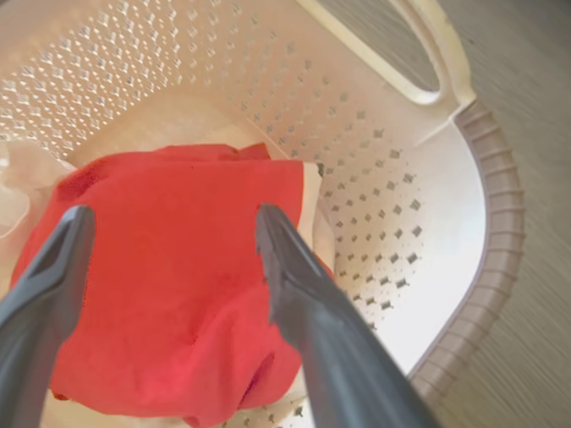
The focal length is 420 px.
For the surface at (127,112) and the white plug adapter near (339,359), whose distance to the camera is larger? no white plug adapter visible
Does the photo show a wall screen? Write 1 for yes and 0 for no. 0
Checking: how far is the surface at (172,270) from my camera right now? 21.6 cm
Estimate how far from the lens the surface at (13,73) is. 17.8 cm
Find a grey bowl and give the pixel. not in the image
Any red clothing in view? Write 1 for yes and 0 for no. 1
